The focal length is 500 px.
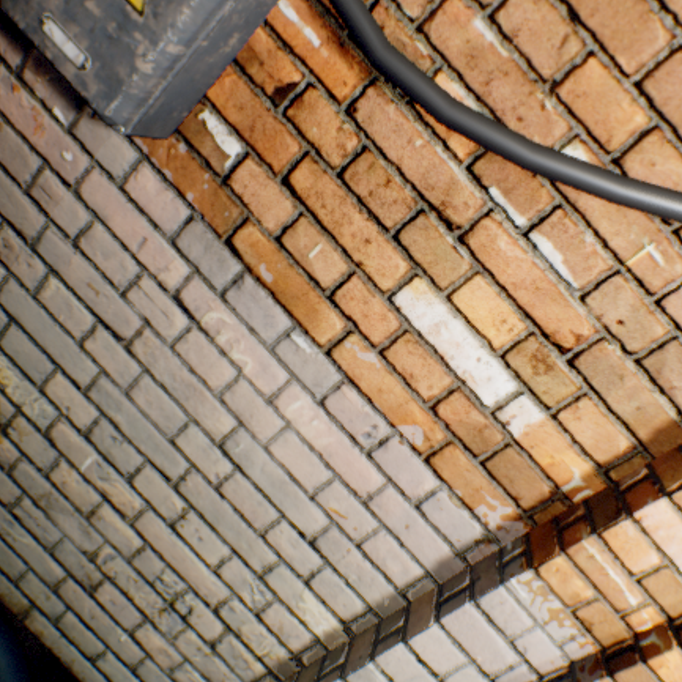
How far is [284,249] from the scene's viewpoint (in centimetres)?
103

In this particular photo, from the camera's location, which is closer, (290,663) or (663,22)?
(663,22)

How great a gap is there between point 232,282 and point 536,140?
67 centimetres

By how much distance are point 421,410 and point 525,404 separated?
21cm

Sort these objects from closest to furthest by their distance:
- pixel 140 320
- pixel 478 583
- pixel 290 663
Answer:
pixel 478 583, pixel 140 320, pixel 290 663

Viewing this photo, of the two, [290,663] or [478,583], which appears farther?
[290,663]

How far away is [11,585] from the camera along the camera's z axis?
1.59 m

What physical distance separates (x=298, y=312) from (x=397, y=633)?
2.45 ft

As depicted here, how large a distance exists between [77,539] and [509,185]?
1.41 metres

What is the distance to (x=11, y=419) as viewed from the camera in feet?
4.58

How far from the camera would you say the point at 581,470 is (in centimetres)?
100

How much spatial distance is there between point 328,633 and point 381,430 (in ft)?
1.94

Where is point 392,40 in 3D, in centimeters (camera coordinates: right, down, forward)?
(9, -52, 83)

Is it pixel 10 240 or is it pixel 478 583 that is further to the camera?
pixel 10 240

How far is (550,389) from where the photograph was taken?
3.15 feet

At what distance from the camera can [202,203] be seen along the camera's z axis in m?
1.05

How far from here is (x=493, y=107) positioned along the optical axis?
813mm

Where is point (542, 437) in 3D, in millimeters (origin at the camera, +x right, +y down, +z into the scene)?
(407, 190, 999)

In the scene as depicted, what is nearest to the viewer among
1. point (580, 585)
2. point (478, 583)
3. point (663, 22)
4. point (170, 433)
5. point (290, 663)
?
point (663, 22)

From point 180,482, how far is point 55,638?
2.36ft

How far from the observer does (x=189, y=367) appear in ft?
3.92

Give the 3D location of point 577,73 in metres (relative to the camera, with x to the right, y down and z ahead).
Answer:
(0.38, -0.43, 0.75)

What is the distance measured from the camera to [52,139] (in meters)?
1.10
